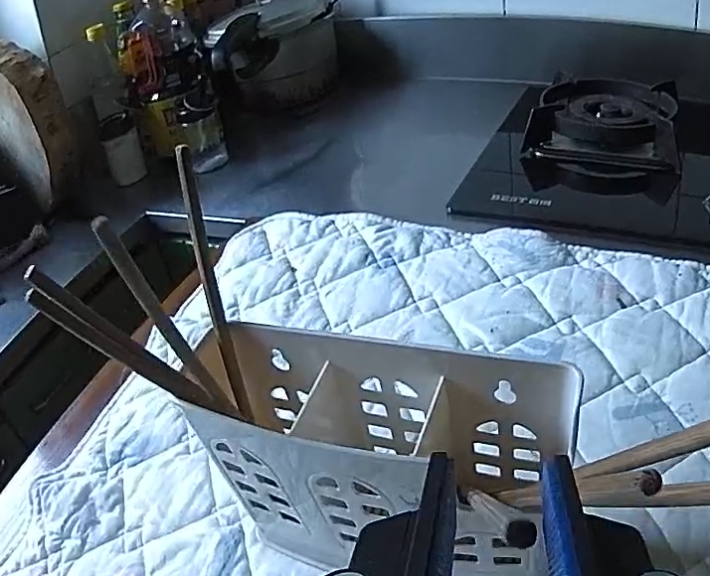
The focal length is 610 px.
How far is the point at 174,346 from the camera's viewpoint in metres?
0.299

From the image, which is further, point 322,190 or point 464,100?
point 464,100

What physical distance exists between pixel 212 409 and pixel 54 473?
24.7cm

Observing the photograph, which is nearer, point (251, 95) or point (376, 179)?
point (376, 179)

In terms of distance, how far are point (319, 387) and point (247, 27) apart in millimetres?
774

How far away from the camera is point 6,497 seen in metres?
0.462

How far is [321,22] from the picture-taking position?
100.0 cm

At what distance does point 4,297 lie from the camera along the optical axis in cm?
75.4

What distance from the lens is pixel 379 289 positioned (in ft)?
1.848

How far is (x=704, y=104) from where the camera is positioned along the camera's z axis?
0.837 m

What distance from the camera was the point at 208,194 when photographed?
855 millimetres

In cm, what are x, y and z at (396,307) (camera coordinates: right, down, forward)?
(3.6, 1.7, 54.0)

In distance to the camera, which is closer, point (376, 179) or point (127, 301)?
point (376, 179)

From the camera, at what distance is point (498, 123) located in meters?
0.869

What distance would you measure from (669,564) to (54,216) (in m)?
0.951

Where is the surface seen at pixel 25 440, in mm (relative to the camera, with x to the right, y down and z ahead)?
(-438, 184, 697)

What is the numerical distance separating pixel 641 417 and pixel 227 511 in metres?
0.299

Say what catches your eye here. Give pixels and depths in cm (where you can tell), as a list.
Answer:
- white slotted utensil holder [385,440]
- pot [294,56]: 98.5 cm
- round wooden board [7,112]: 78.5 cm
